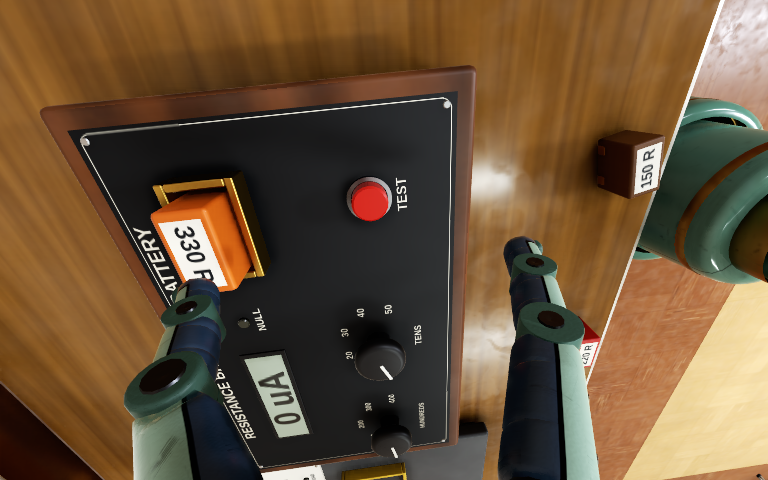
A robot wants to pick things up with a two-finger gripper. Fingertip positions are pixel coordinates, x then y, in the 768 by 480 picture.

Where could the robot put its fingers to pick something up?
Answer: [[612, 208], [623, 105]]

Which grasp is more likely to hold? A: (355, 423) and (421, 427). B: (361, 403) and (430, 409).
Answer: A

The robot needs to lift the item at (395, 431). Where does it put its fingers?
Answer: [[356, 429], [422, 420]]

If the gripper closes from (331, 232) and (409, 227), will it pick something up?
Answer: No

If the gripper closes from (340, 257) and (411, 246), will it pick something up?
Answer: No

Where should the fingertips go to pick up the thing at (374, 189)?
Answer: [[329, 202], [408, 193]]

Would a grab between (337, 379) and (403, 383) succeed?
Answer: No

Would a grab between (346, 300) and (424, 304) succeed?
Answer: No

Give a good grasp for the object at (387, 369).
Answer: [[337, 348], [418, 339]]

